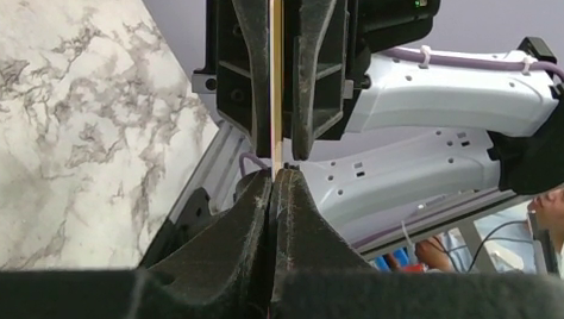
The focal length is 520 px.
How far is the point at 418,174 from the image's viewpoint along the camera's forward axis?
0.487 metres

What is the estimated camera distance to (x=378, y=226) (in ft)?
2.877

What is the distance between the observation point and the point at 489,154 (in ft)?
1.563

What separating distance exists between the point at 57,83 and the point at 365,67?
0.295 meters

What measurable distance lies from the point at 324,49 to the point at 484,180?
31.8cm

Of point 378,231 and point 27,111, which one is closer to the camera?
point 27,111

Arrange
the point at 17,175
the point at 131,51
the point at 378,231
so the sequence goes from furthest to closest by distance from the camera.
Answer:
the point at 378,231
the point at 131,51
the point at 17,175

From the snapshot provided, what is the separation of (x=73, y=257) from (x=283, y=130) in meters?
0.299

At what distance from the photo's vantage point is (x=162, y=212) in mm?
569

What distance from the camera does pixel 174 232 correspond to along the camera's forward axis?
22.24 inches

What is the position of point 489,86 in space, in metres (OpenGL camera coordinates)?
(0.168, 0.059, -0.407)

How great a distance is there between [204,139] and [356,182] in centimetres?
30.2

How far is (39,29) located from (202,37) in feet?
1.002

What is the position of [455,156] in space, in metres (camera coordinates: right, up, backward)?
(0.164, 0.003, -0.483)

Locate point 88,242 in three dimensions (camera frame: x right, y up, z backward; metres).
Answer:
(-0.163, -0.069, -0.449)

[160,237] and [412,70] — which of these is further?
[160,237]

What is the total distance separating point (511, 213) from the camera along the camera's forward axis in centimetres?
85.2

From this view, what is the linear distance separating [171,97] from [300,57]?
53.0cm

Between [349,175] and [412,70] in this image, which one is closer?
[412,70]

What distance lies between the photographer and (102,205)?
48.3cm

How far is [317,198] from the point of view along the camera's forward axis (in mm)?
499

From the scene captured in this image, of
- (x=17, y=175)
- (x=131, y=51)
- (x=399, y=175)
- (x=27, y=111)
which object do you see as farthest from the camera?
(x=131, y=51)

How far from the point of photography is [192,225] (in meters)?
0.586
